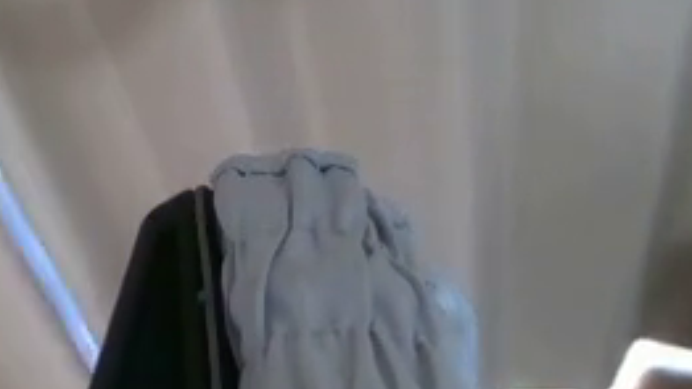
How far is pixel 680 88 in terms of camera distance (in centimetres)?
88.3

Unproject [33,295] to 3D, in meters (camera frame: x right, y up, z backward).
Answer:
(-0.258, -0.082, -0.674)

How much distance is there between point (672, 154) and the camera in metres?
0.94

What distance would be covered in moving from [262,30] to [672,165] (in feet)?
1.61

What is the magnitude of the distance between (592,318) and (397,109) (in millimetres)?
478

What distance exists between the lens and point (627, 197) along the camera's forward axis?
0.96 metres

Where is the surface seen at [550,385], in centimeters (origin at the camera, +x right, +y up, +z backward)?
(25.8, -24.9, -118.3)

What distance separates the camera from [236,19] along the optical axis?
0.63 meters

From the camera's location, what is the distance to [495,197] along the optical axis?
2.918ft

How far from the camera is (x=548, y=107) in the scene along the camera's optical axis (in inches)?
33.30

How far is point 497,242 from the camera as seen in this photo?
3.093 ft

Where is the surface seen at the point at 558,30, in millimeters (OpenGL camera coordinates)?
(173, 138, -793)

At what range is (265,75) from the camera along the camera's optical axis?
0.69 metres

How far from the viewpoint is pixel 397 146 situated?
777 millimetres

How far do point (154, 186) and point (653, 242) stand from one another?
23.18 inches

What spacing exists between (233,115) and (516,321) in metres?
0.53
